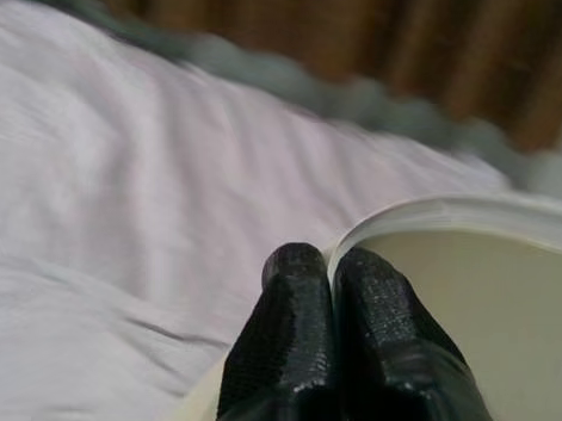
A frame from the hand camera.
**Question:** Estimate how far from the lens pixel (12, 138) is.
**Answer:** Maybe 26.6 in.

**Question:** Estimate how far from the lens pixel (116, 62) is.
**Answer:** Maybe 38.6 in.

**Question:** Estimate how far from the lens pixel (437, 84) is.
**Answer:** Maybe 37.1 in.

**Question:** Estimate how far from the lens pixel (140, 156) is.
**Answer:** Maybe 27.7 in.

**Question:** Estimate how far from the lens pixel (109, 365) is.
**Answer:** Maybe 14.4 in.

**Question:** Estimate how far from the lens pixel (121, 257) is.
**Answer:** Maybe 20.2 in.

